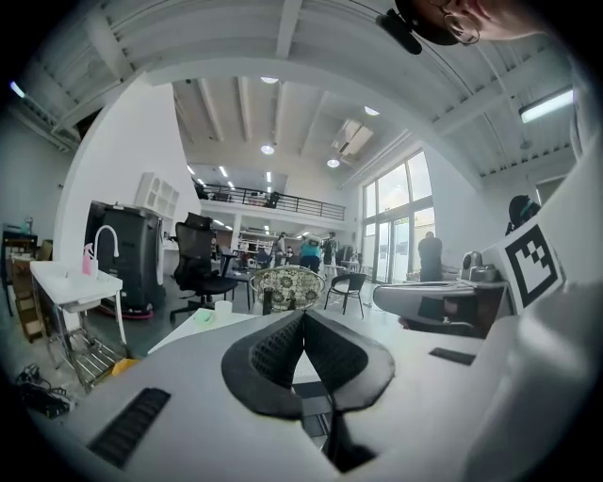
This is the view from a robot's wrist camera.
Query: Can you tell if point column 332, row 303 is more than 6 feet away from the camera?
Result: Yes
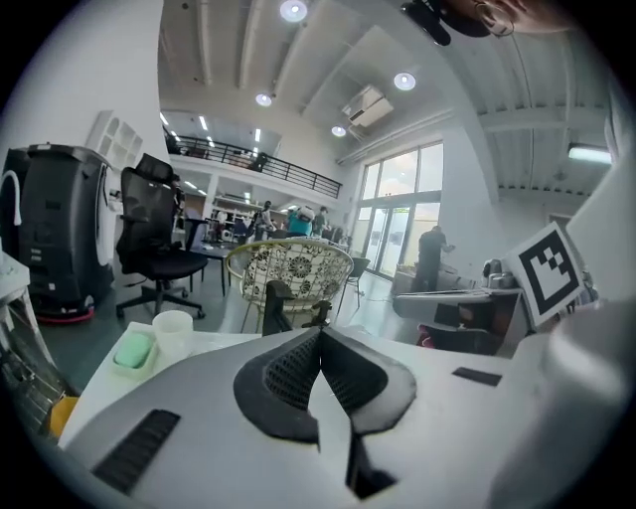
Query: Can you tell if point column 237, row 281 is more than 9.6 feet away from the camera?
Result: No
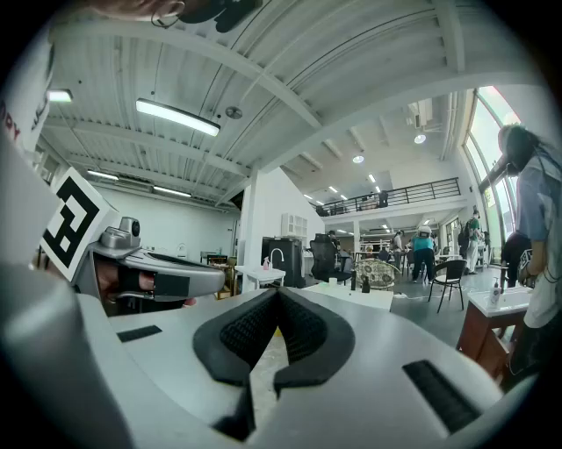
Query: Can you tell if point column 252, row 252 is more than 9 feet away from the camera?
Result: No
